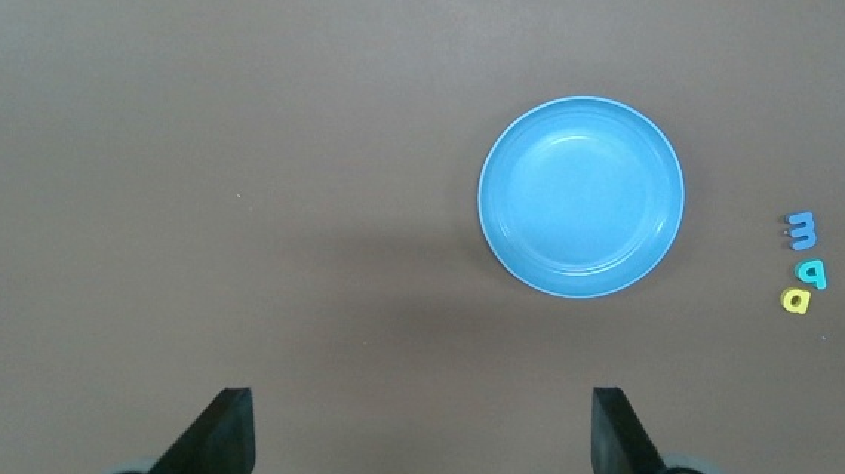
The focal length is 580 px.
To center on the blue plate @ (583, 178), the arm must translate right.
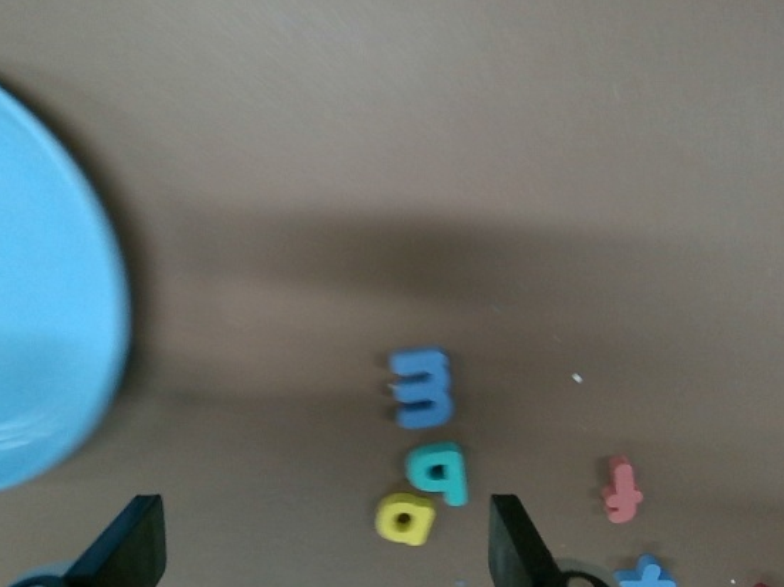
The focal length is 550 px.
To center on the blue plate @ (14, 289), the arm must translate left.
